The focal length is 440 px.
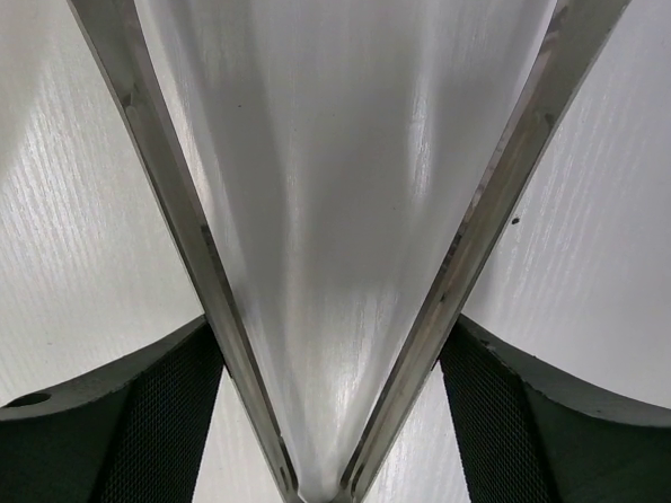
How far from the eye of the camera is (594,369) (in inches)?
6.27

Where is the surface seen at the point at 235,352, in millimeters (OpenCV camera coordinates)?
(-33, 33, 145)

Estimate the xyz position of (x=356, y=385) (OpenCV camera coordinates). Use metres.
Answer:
(0.008, 0.050, 0.163)

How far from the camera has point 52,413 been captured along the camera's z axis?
6.2 cm

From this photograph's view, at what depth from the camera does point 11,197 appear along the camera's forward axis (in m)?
0.13

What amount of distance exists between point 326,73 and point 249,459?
153 millimetres

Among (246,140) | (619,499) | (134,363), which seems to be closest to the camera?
(619,499)

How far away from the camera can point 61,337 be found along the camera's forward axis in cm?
15.4

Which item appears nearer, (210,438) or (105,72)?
(105,72)

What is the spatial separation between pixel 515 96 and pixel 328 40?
0.167 feet

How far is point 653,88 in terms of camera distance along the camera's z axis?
114 millimetres

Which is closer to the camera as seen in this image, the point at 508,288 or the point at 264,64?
the point at 264,64

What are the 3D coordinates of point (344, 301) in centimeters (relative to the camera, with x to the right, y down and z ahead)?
(0.3, 1.7, 14.6)

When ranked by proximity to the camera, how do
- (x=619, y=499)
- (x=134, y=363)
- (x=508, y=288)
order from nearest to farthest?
1. (x=619, y=499)
2. (x=134, y=363)
3. (x=508, y=288)

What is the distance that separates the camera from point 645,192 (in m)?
0.13

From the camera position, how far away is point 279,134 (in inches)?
4.76

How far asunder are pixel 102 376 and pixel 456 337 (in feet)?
0.30

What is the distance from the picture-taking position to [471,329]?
0.12m

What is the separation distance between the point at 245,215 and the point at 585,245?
0.346ft

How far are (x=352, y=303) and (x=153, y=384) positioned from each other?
0.07 m

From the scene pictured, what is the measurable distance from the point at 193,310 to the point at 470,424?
3.67 inches

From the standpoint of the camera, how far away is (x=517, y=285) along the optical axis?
143 mm

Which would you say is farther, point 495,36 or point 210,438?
point 210,438
